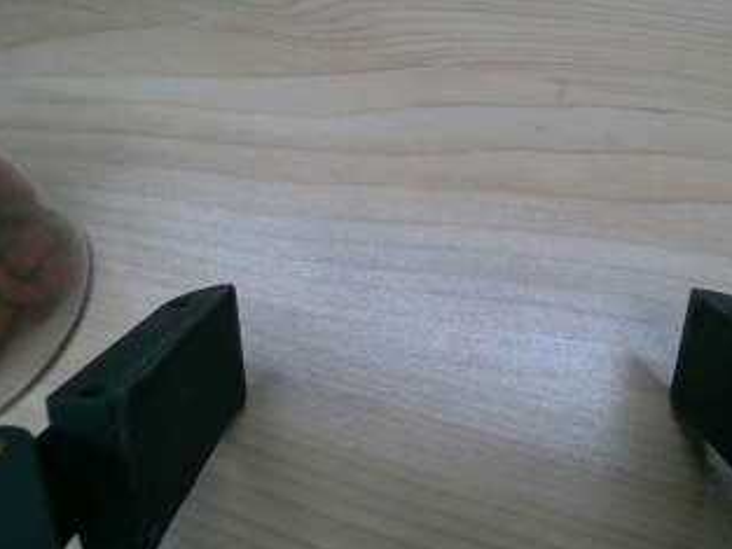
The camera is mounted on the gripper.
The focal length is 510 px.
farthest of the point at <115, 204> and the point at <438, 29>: The point at <438, 29>
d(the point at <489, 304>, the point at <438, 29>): 0.090 m
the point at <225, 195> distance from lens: 0.127 m
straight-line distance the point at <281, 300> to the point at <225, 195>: 0.033 m
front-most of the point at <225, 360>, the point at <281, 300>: The point at <225, 360>
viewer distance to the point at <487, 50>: 0.145 m
